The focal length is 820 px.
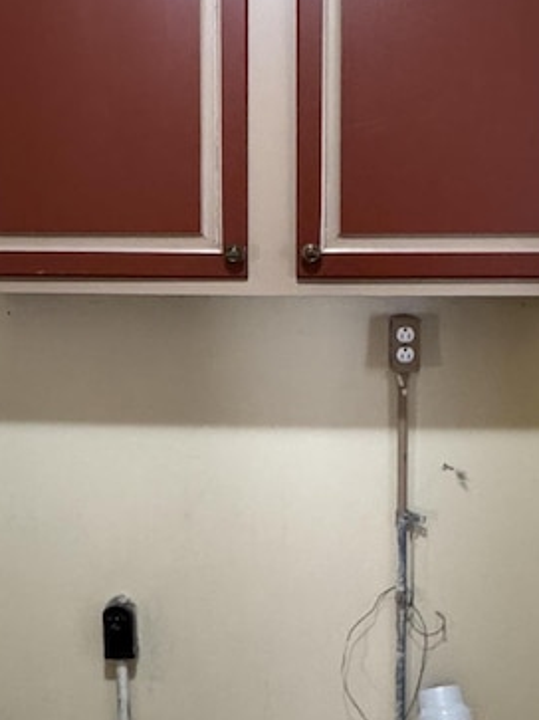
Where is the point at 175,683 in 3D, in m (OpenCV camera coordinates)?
(-0.19, 0.67, 1.68)

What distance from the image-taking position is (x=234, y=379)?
1.60 metres

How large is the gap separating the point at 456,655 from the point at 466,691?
0.08 m

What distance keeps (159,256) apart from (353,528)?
679 mm

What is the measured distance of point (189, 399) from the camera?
161 cm

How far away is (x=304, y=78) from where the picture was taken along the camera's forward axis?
126 centimetres

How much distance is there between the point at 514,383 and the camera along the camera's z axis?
5.18 feet

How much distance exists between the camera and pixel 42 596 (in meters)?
1.68

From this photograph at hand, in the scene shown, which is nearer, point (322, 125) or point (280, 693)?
point (322, 125)

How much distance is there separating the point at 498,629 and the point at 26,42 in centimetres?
136

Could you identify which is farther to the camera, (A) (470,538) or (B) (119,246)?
(A) (470,538)

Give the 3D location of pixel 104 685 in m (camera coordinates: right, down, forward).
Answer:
(-0.34, 0.68, 1.69)

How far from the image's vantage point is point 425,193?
1.28 m

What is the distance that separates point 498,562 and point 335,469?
1.23 ft

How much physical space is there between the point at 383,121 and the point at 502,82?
186 millimetres

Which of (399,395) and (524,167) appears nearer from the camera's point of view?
(524,167)

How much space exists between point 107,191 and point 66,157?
83mm

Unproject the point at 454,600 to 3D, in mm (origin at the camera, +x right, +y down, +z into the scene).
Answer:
(372, 482, 1625)

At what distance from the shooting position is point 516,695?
64.4 inches

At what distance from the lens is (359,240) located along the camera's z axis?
1.29m

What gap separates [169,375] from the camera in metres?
1.61
